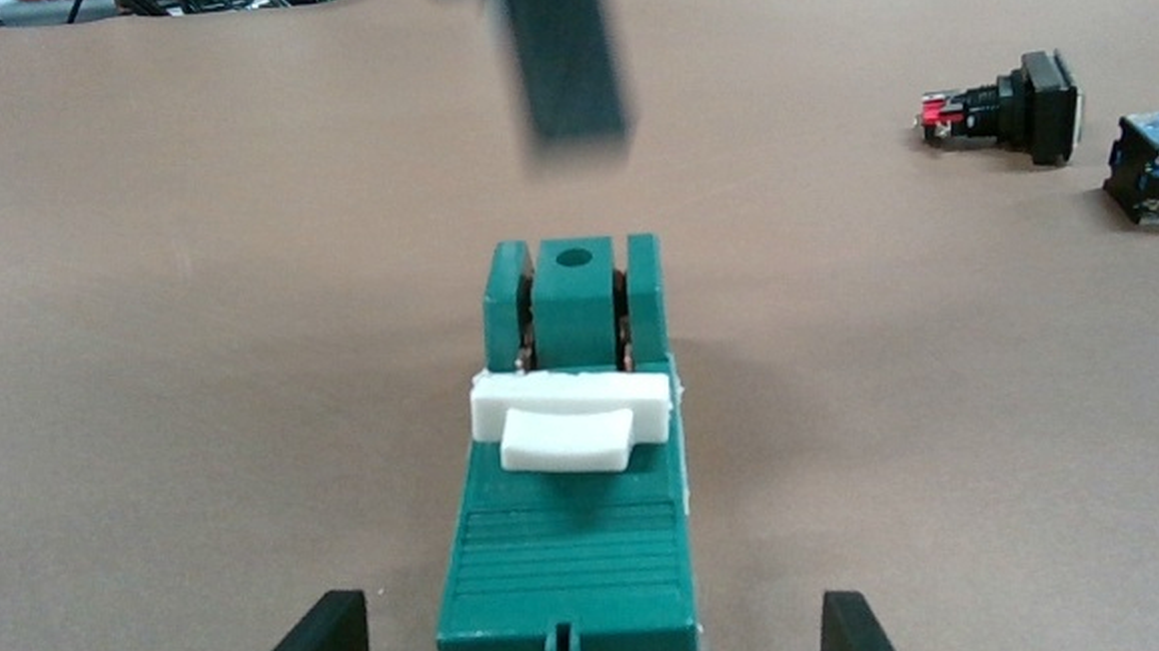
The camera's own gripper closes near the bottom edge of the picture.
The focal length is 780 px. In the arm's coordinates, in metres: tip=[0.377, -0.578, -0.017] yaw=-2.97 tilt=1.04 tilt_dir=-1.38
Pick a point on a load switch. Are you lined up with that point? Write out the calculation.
Load switch: pixel (571, 517)
Spot straight below the gripper: (594, 638)
Offset right in the image ~ -0.001 m
Offset up in the image ~ 0.000 m
Image right, in the arm's axes = (cos(yaw), sin(yaw)) = (cos(-2.97), sin(-2.97)) = (-0.985, -0.171)
Image up, in the arm's axes = (-sin(yaw), cos(yaw)) = (0.171, -0.985)
Move = offset right * image right + offset up * image up = -0.001 * (-0.985, -0.171) + 0.000 * (0.171, -0.985) = (0.001, 0.000) m
Goal = tip + move = (0.377, -0.578) + (0.001, 0.000) = (0.378, -0.578) m
Length of the move = sqrt(0.001**2 + 0.000**2) = 0.001 m
Lined up (within 0.02 m)? 0.001 < 0.02, so yes
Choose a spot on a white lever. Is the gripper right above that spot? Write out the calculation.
White lever: pixel (567, 417)
Spot straight below the gripper: (594, 638)
Offset right in the image ~ -0.003 m
Offset up in the image ~ 0.020 m
Image right, in the arm's axes = (cos(yaw), sin(yaw)) = (cos(-2.97), sin(-2.97)) = (-0.985, -0.171)
Image up, in the arm's axes = (-sin(yaw), cos(yaw)) = (0.171, -0.985)
Move = offset right * image right + offset up * image up = -0.003 * (-0.985, -0.171) + 0.020 * (0.171, -0.985) = (0.006, -0.019) m
Goal = tip + move = (0.377, -0.578) + (0.006, -0.019) = (0.383, -0.597) m
Length of the move = sqrt(0.006**2 + (-0.019)**2) = 0.01992 m
Lined up (within 0.02 m)? 0.01992 < 0.02, so yes
